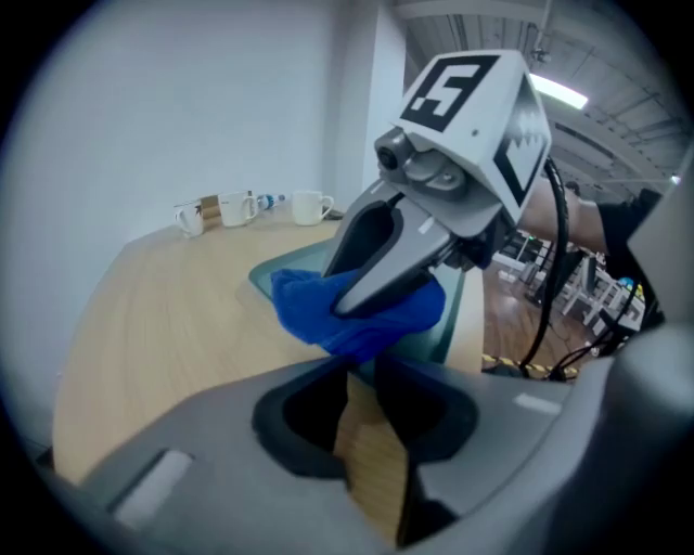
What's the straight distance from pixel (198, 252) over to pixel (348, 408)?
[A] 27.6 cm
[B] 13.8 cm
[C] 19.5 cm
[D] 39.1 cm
D

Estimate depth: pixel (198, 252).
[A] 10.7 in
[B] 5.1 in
A

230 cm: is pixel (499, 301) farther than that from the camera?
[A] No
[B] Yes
A

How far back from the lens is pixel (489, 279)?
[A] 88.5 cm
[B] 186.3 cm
B

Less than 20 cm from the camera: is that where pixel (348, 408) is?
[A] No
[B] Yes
B

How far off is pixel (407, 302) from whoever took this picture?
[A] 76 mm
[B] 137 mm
B

